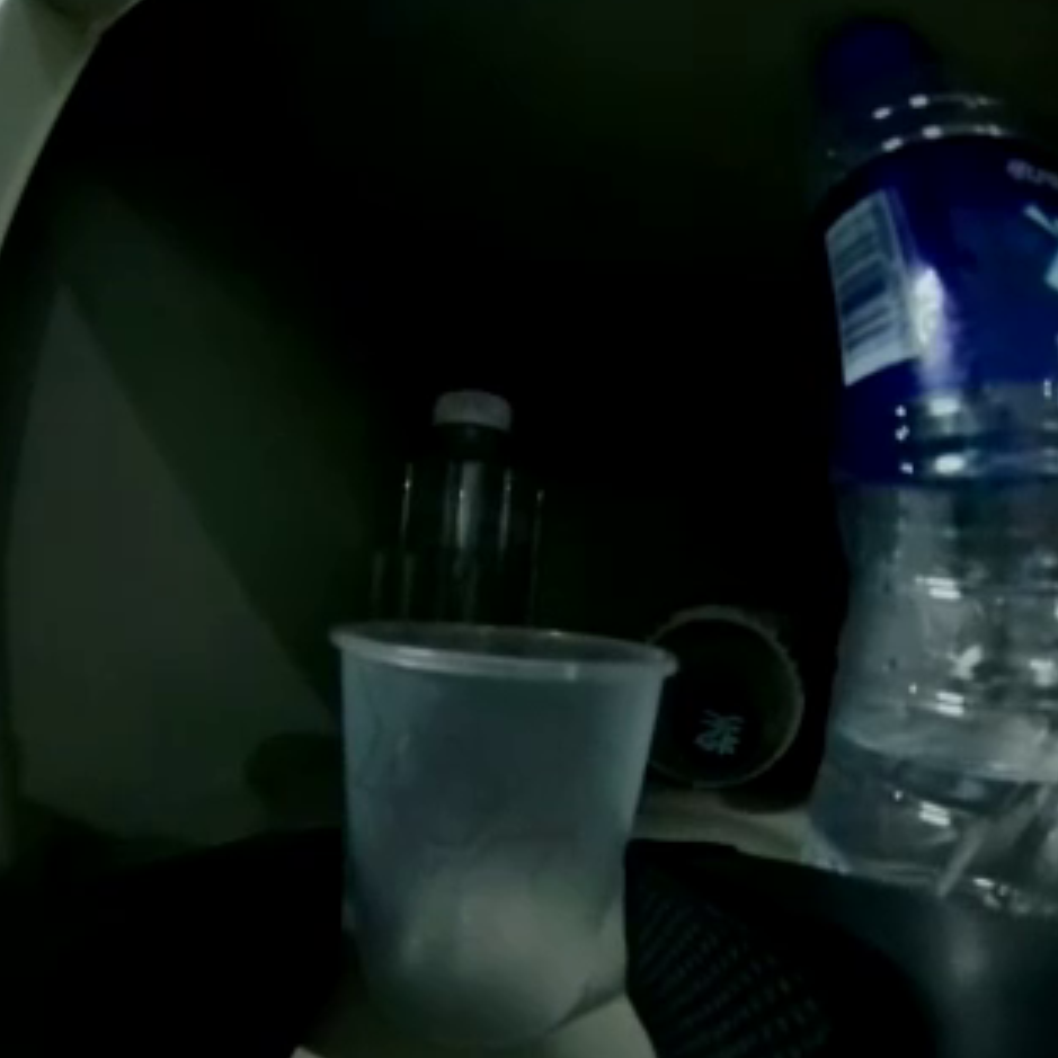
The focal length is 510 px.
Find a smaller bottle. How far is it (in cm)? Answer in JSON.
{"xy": [464, 495], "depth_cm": 23.7}
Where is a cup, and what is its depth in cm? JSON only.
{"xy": [488, 809], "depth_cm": 7.1}
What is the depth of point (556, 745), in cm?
7.1
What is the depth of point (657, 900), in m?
0.075
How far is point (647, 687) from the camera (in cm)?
8.0
